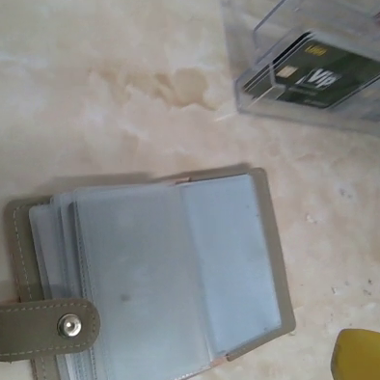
the dark card @ <317, 76> z distance from camera - 267 millimetres
viewer distance to point <283, 168> - 276 millimetres
farther of point <308, 357> and point <115, 279> - point <308, 357>
